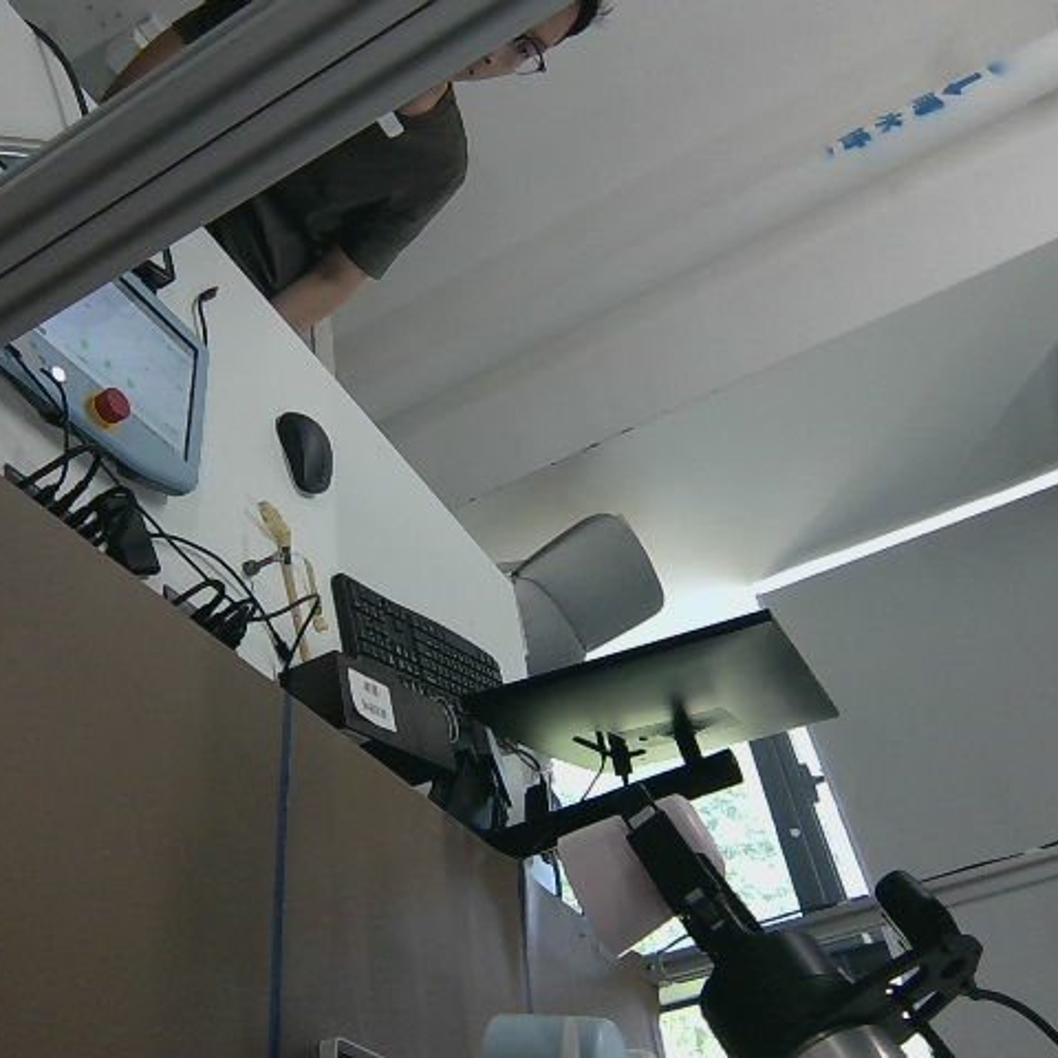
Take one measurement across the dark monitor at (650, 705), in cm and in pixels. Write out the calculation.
Real size ≈ 31.2 cm
Edges: (522, 742), (802, 662)
Size in pixels = √((802 − 522)² + (742 − 662)²) = 291 px
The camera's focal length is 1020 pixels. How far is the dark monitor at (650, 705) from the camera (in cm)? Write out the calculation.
Distance = focal length × real size ÷ size in pixels = 1020 × 31.2 ÷ 291 = 109.4 cm
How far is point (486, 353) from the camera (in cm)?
259.6
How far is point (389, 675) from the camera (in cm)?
119.0
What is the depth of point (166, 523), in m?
0.94
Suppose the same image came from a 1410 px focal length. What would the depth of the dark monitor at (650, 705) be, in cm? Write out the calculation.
Distance = focal length × real size ÷ size in pixels = 1410 × 31.2 ÷ 291 = 151.2 cm
